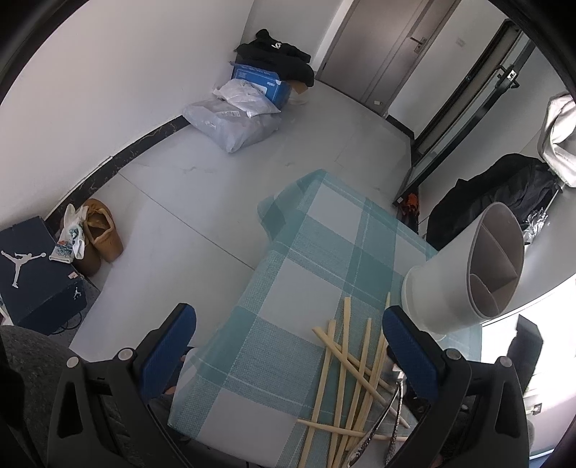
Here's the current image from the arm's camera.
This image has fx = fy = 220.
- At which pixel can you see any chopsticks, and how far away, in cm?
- <342, 360>, 19.2 cm
